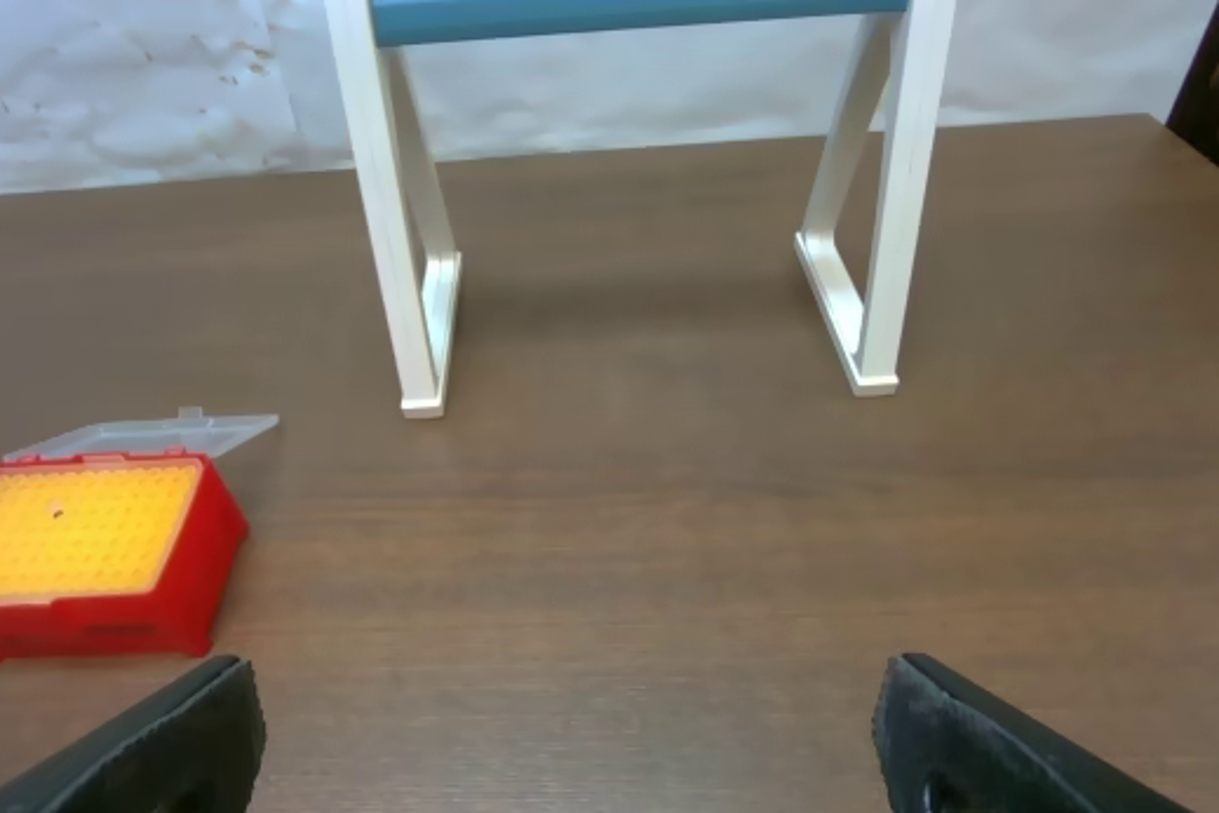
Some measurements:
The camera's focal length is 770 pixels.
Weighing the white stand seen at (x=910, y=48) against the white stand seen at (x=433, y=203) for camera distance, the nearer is the white stand seen at (x=910, y=48).
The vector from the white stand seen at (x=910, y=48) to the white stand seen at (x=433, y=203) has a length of 309mm.
